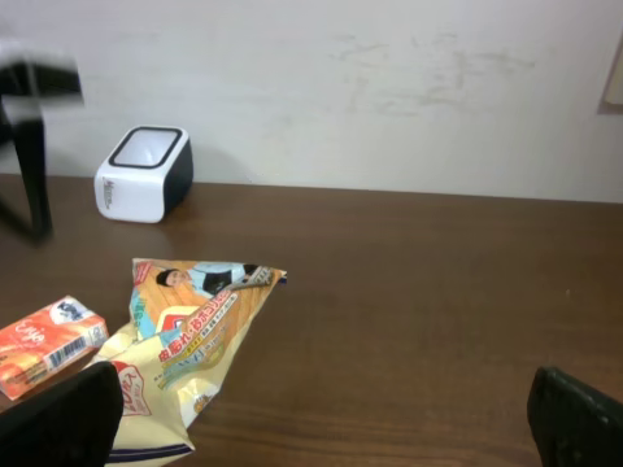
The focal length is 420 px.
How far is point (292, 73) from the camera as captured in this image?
1.894 ft

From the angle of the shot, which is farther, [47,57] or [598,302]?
[47,57]

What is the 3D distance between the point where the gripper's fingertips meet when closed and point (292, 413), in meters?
0.222

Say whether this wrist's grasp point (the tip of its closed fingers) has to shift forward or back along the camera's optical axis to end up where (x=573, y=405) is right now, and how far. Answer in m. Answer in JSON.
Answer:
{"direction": "back", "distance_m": 0.018}

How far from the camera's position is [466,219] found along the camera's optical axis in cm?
56.2

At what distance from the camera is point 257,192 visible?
630 millimetres

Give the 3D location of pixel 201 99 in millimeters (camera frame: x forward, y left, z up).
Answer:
(608, 157, 193)

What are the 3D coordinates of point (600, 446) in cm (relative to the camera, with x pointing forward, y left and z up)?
(7.0, -5.0, -3.7)

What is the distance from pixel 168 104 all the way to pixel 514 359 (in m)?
0.552

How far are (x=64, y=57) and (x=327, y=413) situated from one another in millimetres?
602

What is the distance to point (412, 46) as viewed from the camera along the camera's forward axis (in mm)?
543

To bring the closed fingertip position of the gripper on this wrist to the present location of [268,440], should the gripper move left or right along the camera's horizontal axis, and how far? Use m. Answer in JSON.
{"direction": "left", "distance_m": 0.031}

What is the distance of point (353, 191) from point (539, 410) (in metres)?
0.561

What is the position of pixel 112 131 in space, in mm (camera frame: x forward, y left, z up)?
(648, 304, 156)

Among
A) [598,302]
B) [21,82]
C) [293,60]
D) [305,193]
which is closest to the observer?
[21,82]

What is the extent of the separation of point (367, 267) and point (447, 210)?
194mm

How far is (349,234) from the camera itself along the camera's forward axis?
1.720 feet

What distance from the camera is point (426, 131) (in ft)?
1.960

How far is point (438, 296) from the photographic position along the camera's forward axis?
16.35 inches

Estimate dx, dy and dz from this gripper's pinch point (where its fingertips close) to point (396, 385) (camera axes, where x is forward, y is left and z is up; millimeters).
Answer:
(222, -62, -81)

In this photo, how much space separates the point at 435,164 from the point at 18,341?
1.757 ft

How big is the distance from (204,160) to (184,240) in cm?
19.5

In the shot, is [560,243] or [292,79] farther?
[292,79]

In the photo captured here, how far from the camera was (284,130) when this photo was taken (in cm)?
61.9

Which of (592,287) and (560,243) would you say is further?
(560,243)

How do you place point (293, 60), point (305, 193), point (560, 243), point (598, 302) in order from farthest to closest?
point (305, 193)
point (293, 60)
point (560, 243)
point (598, 302)

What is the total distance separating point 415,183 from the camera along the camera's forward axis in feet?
2.096
